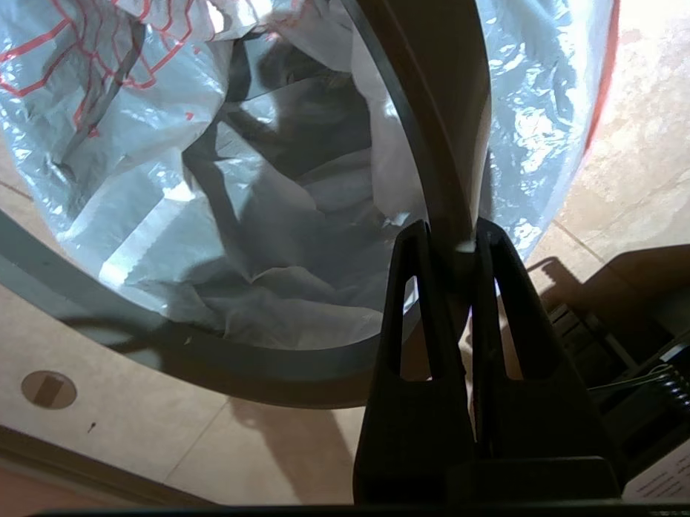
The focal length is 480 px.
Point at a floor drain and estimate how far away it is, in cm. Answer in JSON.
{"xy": [49, 389], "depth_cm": 57.3}
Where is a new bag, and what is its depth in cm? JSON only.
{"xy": [229, 205], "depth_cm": 27.8}
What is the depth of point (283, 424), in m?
0.639
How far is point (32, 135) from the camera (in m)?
0.211
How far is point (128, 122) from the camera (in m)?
0.251
